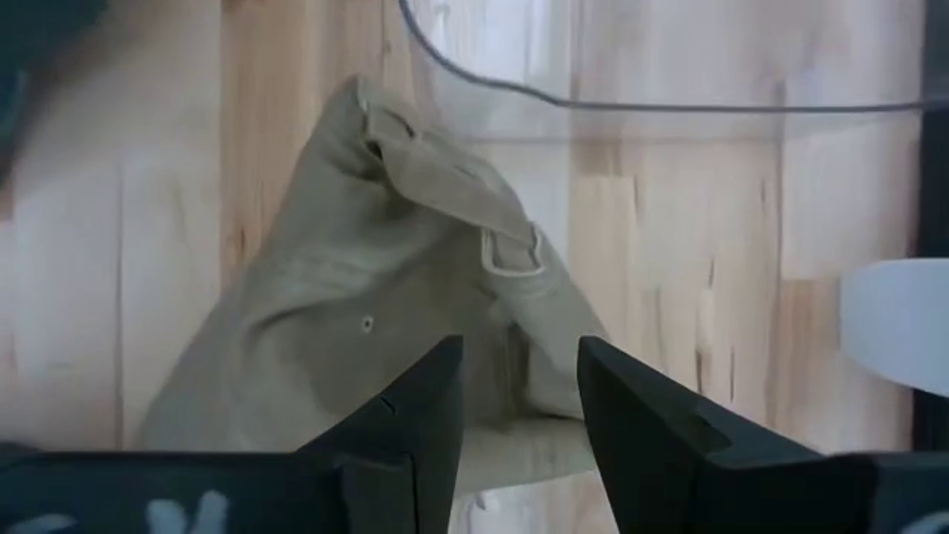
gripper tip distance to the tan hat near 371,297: 4.9 inches
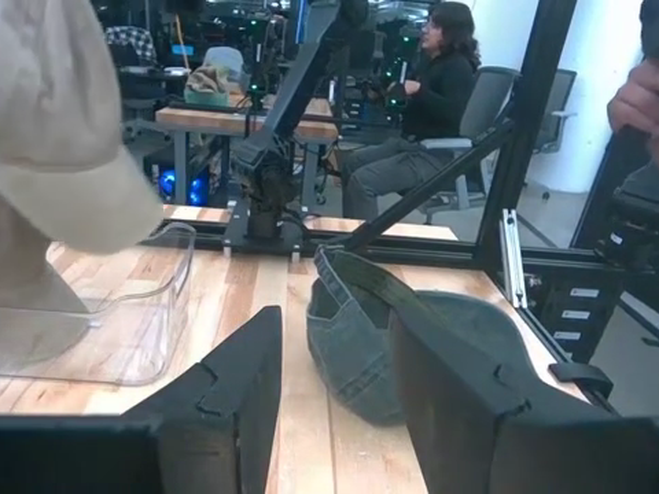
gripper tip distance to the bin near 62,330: 14.7 inches
